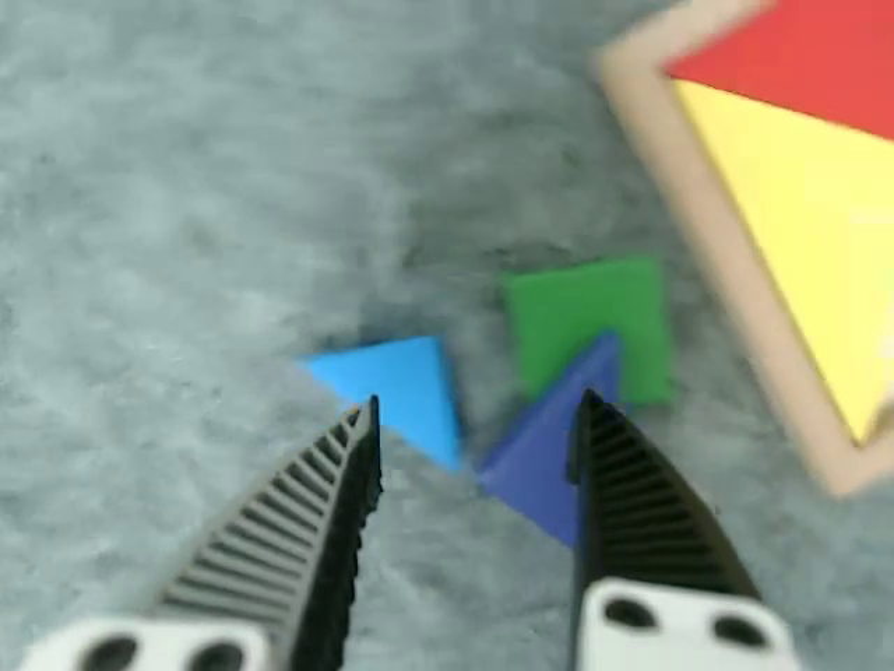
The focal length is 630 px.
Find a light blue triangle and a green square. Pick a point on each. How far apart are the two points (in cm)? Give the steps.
Light blue triangle: at (405, 371), depth ≈ 14.4 cm
Green square: at (560, 308), depth ≈ 14.4 cm
Offset in the image plane ≈ 3.8 cm
Depth offset = 14.4 - 14.4 = 0.0 cm
Distance = √(offset in the image plane² + depth offset²) = √(3.8² + 0.0²) = 3.8 cm
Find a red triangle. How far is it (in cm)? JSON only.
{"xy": [812, 56], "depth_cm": 13.4}
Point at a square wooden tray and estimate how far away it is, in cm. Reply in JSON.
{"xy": [629, 69], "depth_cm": 13.8}
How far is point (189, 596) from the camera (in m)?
0.08
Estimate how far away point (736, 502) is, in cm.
16.0
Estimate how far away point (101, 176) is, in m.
0.15
